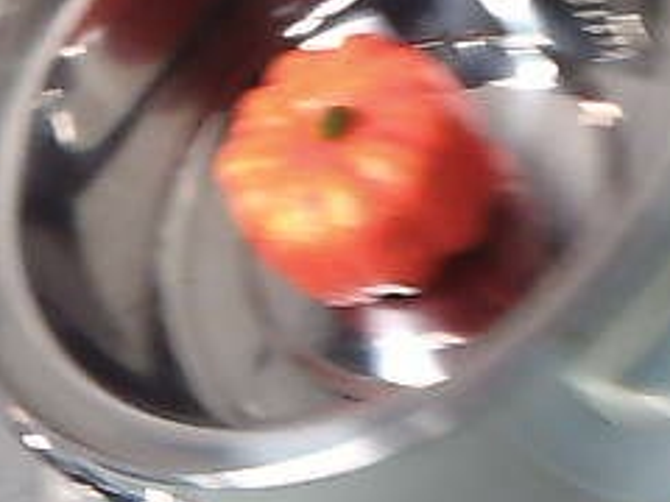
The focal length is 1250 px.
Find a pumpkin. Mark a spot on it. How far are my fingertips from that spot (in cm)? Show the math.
Where the fingertips would meet: pixel (331, 392), depth ≈ 13.4 cm
Pumpkin: pixel (355, 160), depth ≈ 34.8 cm
Forward = object depth - fingertip depth = 34.8 - 13.4 = 21.4 cm
Right of the fingertips ≈ 0.7 cm
Down from the fingertips ≈ -2.3 cm
Straight-line distance = √(forward² + right² + down²) = √(21.4² + 0.7² + (-2.3)²) = 21.5 cm
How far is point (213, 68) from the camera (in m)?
0.440
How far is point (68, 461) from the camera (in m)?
0.317
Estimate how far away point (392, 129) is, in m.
0.350
